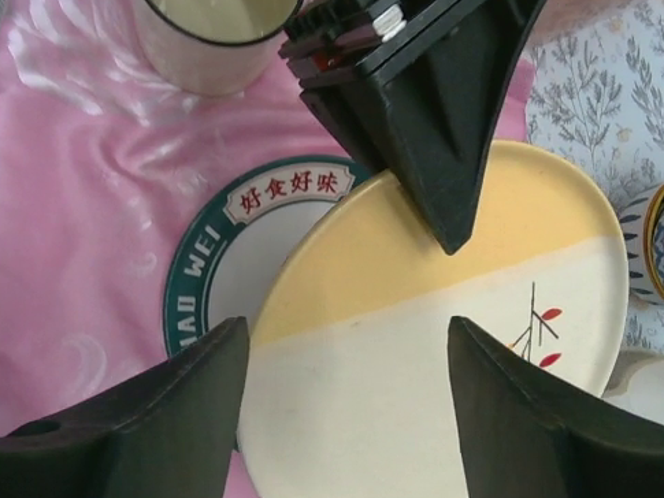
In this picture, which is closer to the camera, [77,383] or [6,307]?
[6,307]

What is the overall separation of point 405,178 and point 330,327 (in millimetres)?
64

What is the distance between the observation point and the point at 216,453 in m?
0.115

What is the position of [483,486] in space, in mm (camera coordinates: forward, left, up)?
(107, -31, -48)

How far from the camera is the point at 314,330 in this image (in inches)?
8.02

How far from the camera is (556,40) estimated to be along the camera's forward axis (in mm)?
447

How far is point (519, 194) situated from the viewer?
22.3cm

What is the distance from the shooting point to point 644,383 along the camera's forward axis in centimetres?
37.1

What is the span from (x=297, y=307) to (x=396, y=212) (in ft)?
0.166

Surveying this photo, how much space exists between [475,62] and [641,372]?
0.293m

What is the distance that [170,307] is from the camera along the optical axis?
0.311 meters

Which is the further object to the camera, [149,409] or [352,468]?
[352,468]

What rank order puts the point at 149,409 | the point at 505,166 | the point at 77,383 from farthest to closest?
the point at 77,383
the point at 505,166
the point at 149,409

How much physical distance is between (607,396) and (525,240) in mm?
188

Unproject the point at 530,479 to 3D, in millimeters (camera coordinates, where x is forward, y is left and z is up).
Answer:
(78, -30, -35)

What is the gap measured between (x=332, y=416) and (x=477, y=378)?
0.119 m

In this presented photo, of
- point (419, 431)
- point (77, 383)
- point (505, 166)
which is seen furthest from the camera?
point (77, 383)

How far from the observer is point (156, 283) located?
32.1 centimetres

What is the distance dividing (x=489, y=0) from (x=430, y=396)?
0.161m

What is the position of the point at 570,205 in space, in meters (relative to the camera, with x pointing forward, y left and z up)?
(0.237, -0.107, 0.019)

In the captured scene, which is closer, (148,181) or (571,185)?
(571,185)

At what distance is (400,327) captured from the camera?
221mm

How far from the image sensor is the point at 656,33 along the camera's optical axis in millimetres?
490
